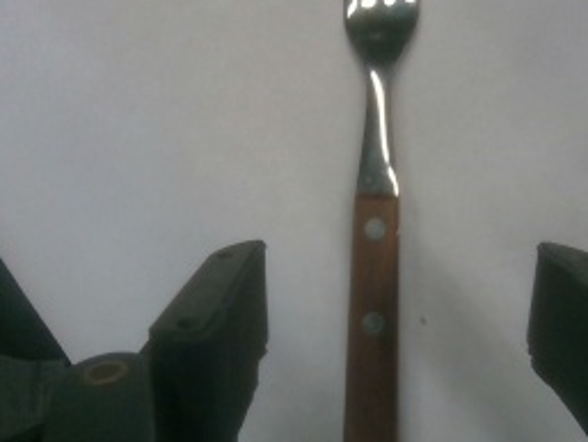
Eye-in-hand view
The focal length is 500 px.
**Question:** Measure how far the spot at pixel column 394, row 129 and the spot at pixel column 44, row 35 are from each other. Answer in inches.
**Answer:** Around 5.0in.

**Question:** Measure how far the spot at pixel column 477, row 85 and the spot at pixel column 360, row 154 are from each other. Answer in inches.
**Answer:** Around 1.7in.

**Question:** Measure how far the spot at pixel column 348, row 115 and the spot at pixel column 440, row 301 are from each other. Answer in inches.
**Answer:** Around 2.5in.

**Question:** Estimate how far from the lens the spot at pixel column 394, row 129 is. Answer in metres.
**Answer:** Close to 0.154m.

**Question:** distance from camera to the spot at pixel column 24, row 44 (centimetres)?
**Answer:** It's about 18.7cm away.

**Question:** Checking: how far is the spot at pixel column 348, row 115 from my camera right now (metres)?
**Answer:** Estimated at 0.158m.

